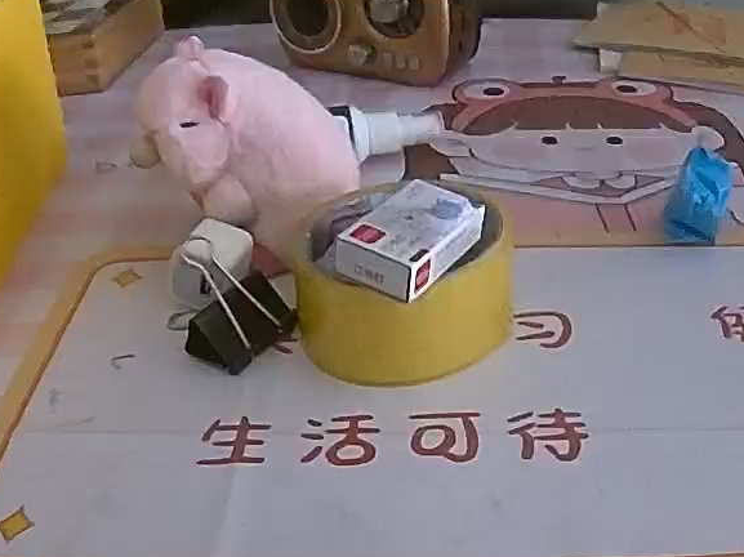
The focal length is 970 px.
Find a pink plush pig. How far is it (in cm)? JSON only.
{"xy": [239, 133], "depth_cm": 38.2}
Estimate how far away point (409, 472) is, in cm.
31.8
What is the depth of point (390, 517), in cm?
30.2
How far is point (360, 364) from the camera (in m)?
0.351
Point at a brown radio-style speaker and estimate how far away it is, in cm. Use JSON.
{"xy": [390, 10], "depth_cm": 56.7}
